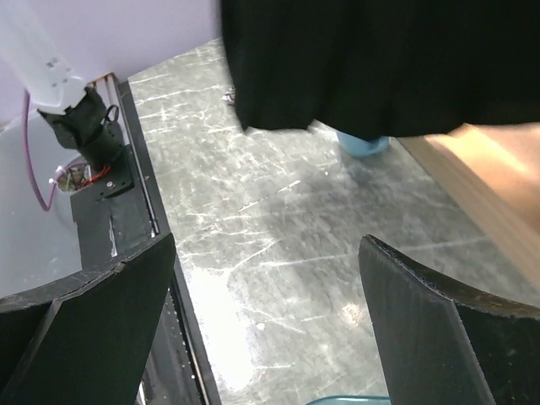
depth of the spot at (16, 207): 23.8 inches
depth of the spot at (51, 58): 17.5 inches
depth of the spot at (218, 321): 16.5 inches
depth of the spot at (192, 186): 21.8 inches
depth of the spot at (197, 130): 24.9 inches
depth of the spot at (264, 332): 15.8 inches
